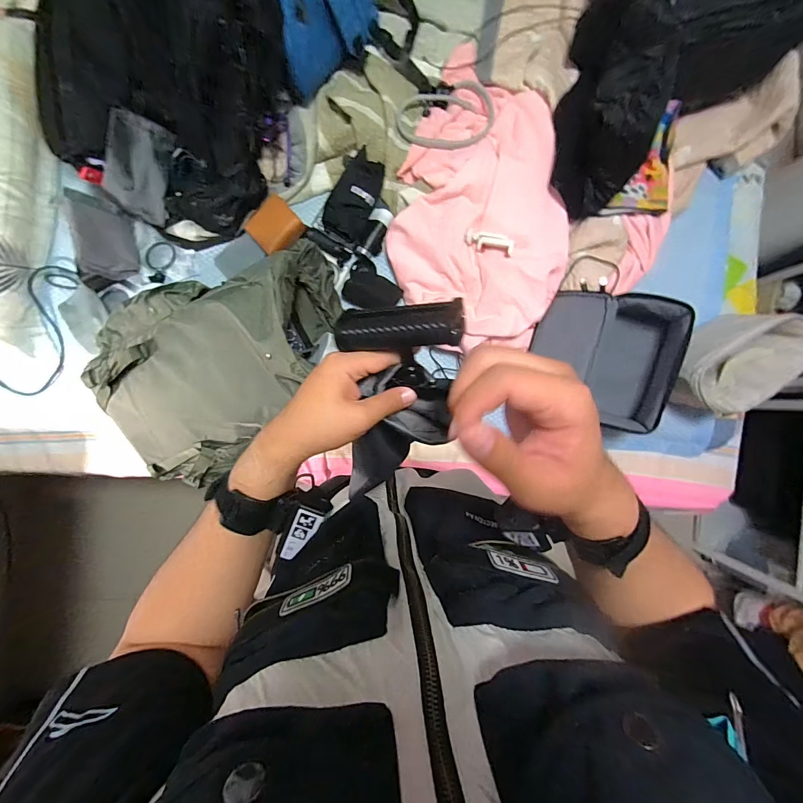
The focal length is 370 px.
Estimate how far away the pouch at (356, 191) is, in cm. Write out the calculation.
Opposite edges: (365, 149), (331, 234)
Real span ≈ 20.3 cm
Span in the image = √((365 − 331)² + (234 − 149)²) = 92 px
Depth = focal length × real span ÷ span in the image = 370 × 20.3 ÷ 92 = 81.6 cm
